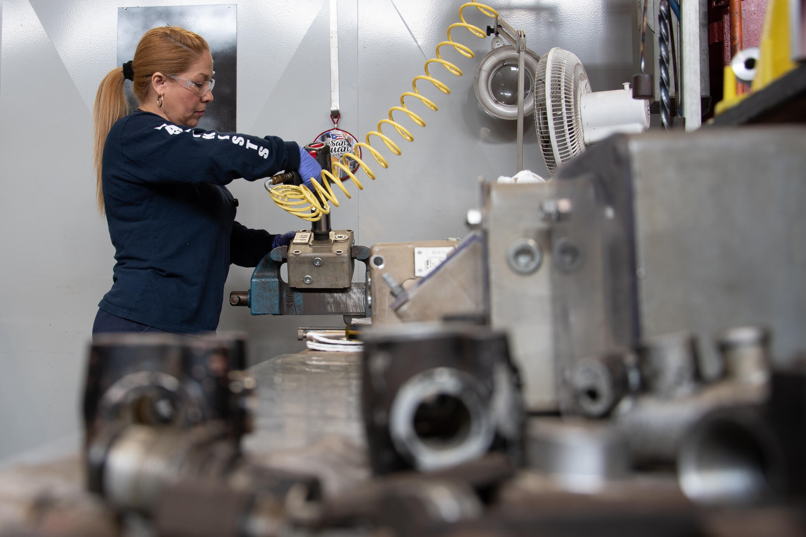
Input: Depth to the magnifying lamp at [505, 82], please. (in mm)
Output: 2214 millimeters
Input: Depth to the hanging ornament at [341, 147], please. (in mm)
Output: 2461 millimeters
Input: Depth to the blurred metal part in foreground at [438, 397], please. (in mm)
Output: 786 millimeters
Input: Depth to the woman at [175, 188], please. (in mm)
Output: 1714 millimeters
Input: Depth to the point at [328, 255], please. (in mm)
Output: 1722 millimeters
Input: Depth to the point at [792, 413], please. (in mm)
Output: 668 millimeters
